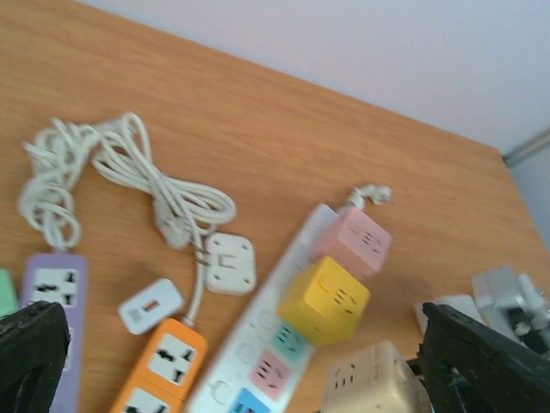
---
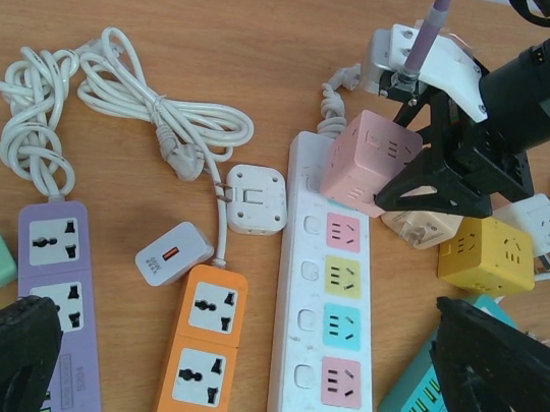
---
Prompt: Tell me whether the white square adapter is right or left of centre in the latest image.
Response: left

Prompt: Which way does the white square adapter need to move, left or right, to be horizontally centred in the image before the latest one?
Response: right

